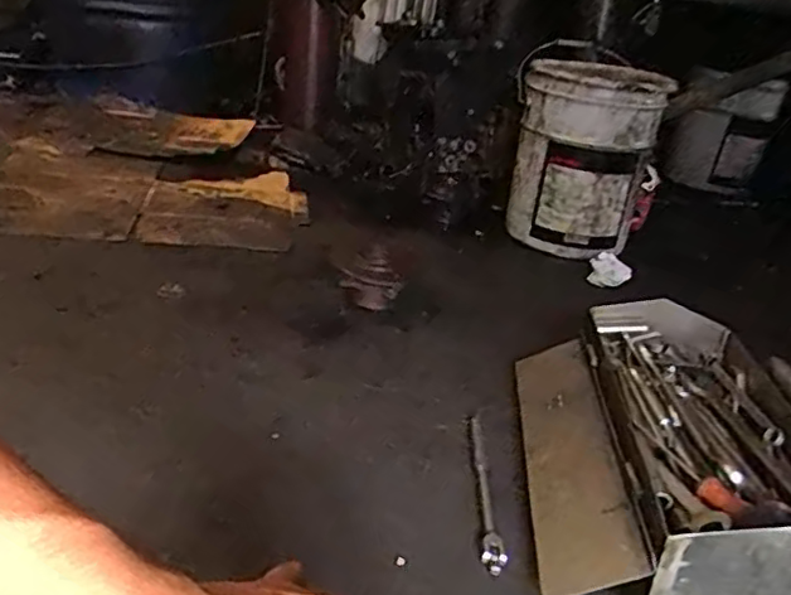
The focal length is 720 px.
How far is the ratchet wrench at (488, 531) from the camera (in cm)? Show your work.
Opposite edges: (469, 421), (499, 575)
Actual size across the line of sight ≈ 17.8 cm
Size in the image = √((499 - 469)² + (575 - 421)²) = 157 px
Depth = focal length × actual size / size in the image = 720 × 17.8 / 157 = 81.6 cm
